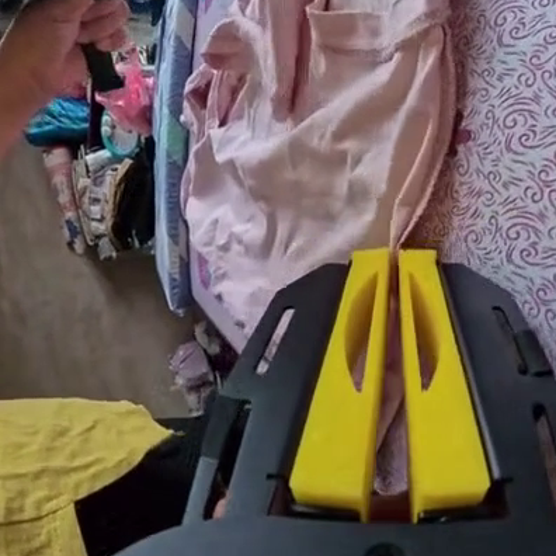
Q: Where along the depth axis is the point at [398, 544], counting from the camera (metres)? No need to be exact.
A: 0.05m.
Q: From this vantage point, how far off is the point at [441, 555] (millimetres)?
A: 44mm.
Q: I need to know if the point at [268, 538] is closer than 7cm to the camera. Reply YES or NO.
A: YES.
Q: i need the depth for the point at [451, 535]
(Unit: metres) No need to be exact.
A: 0.05m.
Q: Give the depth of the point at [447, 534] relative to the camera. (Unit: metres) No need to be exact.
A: 0.05m.
